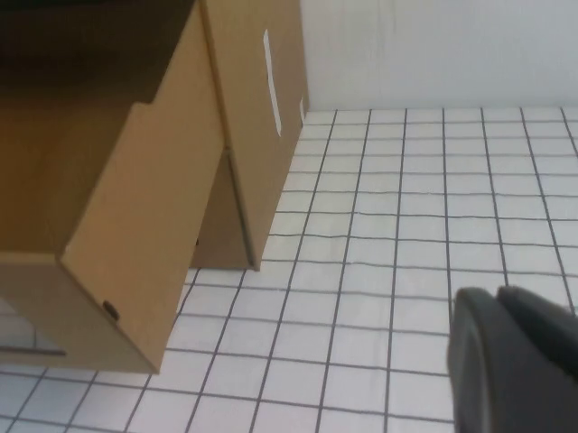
Q: distance from camera to the spot at pixel (229, 166) (cm)?
A: 44.4
Q: Work out how far the spot at pixel (473, 321) is from the camera's viewpoint. (in cm)
A: 9.1
Q: Quick one: depth of the spot at pixel (340, 79) (cm)?
A: 73.4
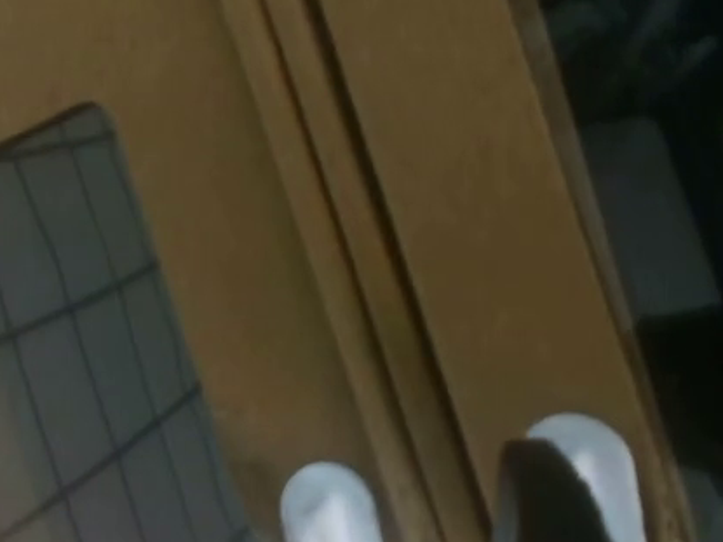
Q: distance from camera to the spot at pixel (331, 44) (cm)?
A: 16.6
Q: Work out how far the spot at pixel (312, 372) is from the camera's viewpoint. (in cm)
A: 17.5
Q: Quick one: depth of the spot at pixel (382, 208) (cm)?
A: 16.7
